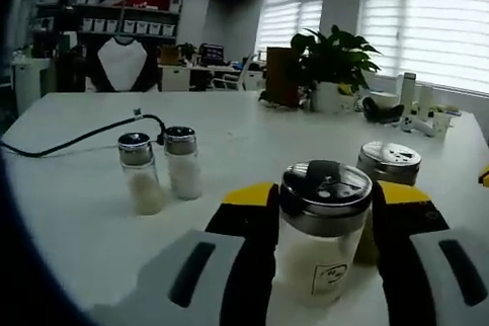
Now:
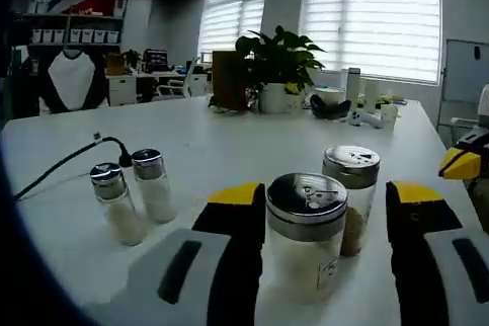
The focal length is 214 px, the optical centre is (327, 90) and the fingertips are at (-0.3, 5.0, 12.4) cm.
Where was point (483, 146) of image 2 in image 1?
out of view
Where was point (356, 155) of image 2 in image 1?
[395, 152]
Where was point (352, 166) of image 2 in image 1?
[389, 163]
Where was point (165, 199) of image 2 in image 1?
[192, 178]
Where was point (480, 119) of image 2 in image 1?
out of view
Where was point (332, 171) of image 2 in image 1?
[367, 167]
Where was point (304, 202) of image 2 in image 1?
[317, 189]
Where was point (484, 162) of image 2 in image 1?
out of view
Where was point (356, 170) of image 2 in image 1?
[393, 168]
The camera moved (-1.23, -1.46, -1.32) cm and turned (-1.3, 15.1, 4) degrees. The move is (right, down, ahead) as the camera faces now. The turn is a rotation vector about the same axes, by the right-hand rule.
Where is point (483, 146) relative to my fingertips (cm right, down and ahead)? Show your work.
In image 1: out of view, so can't triangulate
Depth ≈ 18.9 cm
Right of the camera ≈ 17.7 cm
Down from the camera ≈ 6.3 cm
From the fingertips = (right, down, depth) - fingertips = (17.7, 6.3, 18.9) - (-0.3, 5.0, 12.4) = (18.0, 1.3, 6.5) cm
Is that point where the fingertips would close? no
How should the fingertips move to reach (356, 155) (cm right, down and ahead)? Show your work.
In image 1: (395, 152)
Lens distortion: too large to triangulate
Depth ≈ 19.4 cm
Right of the camera ≈ 2.8 cm
Down from the camera ≈ 6.1 cm
From the fingertips = (right, down, depth) - fingertips = (2.8, 6.1, 19.4) - (-0.3, 5.0, 12.4) = (3.1, 1.1, 7.0) cm
Is that point where the fingertips would close? no
